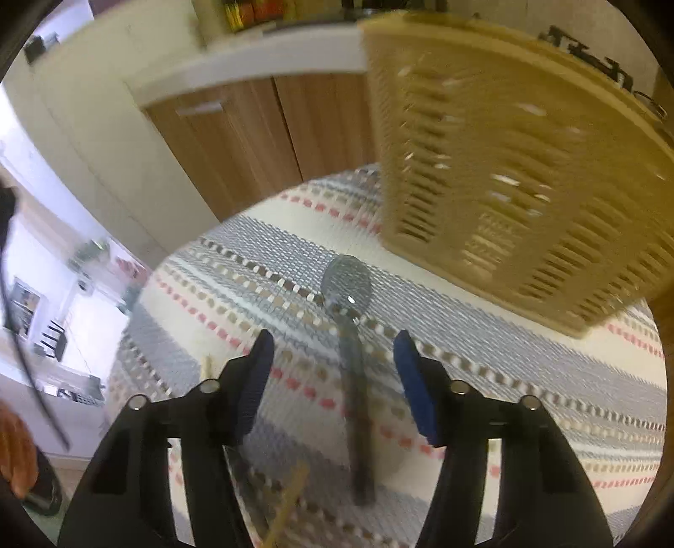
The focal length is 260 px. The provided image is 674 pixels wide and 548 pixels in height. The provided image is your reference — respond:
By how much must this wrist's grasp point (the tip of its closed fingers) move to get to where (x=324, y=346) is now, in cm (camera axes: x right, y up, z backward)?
(-0.8, -0.8, -2.8)

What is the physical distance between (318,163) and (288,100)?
121 mm

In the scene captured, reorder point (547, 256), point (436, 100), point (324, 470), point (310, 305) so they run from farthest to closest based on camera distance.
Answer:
point (310, 305) > point (324, 470) > point (547, 256) > point (436, 100)

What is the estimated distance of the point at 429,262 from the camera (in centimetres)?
16.4

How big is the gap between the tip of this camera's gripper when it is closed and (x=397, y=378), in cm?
4.4

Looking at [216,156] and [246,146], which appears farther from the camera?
[216,156]

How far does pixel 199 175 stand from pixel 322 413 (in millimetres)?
650

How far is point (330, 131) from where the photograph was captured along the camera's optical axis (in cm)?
32.5

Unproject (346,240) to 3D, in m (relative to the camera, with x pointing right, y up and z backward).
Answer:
(0.008, 0.025, -0.190)

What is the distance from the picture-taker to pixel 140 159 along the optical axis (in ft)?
1.448

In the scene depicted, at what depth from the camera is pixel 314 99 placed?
11.20 inches

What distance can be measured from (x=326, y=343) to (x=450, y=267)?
9.2cm

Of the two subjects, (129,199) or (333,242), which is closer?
(333,242)

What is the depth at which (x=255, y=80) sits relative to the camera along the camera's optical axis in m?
0.274

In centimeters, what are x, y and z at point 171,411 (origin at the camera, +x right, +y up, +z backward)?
(-5.3, -4.4, -6.3)

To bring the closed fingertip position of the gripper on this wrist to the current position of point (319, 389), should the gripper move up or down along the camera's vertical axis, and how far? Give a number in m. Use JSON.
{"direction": "down", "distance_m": 0.033}

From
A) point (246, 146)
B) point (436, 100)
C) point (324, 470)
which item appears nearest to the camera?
point (436, 100)

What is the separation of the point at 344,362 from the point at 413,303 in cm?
5.6

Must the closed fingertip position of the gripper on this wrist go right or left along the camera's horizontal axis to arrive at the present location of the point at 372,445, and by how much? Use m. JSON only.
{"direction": "right", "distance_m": 0.020}

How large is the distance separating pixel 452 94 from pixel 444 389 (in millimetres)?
100

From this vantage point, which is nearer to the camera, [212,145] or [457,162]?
[457,162]

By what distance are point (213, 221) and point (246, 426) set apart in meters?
0.809

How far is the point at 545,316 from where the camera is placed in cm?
12.8

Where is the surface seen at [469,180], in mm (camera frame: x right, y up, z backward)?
(55, 39, -93)

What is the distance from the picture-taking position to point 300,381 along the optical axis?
0.149 m

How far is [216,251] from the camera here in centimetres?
20.8

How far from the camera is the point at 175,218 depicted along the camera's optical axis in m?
0.616
